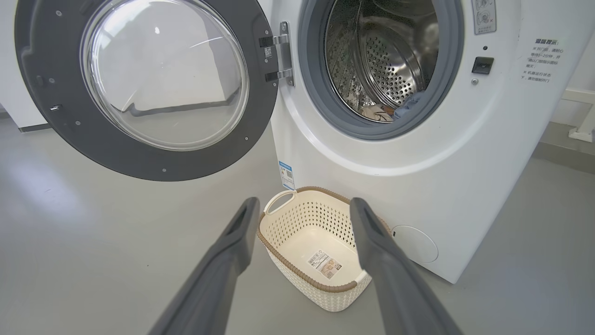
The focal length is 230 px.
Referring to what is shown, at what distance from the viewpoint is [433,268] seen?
485mm

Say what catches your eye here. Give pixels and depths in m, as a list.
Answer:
- basket [297,218]: 0.629 m
- steel drum [395,60]: 0.651 m

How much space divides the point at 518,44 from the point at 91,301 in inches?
36.45

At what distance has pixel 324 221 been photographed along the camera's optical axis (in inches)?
24.89

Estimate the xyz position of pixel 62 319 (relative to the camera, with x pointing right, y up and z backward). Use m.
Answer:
(-0.543, -0.355, -0.495)

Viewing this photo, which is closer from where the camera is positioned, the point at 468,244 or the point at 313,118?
the point at 468,244

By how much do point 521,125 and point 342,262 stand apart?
0.433 m

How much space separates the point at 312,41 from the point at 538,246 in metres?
0.727

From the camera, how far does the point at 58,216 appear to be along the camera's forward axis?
0.827m

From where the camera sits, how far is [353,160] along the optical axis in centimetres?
53.1

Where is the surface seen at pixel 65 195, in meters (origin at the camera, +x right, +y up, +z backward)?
(-0.983, -0.123, -0.941)

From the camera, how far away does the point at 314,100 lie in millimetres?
536

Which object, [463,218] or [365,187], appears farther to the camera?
[365,187]

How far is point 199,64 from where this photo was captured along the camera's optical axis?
40.4 cm

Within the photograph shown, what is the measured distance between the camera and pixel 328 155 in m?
0.566

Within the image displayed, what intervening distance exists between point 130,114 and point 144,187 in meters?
0.664

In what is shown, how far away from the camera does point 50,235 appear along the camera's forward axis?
2.429 ft

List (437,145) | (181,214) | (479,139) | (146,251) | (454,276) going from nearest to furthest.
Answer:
1. (479,139)
2. (437,145)
3. (454,276)
4. (146,251)
5. (181,214)
